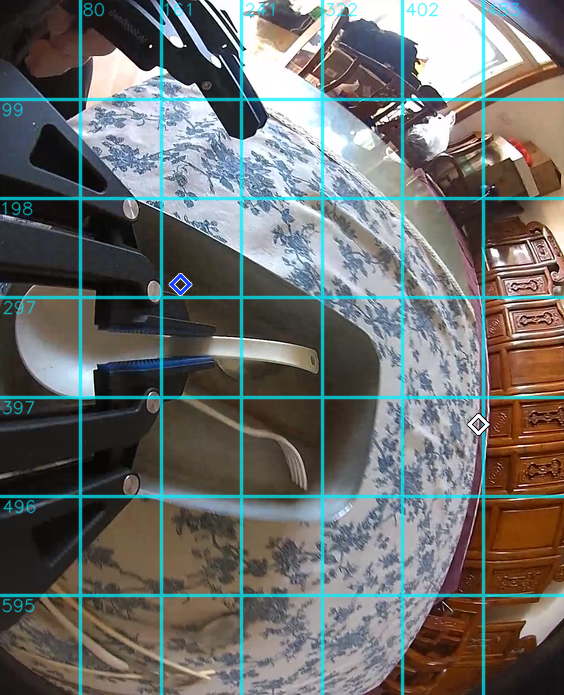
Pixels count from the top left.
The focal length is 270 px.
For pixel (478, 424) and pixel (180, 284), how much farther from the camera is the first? approx. 10.1 inches
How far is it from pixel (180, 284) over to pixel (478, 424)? approx. 23.2 inches
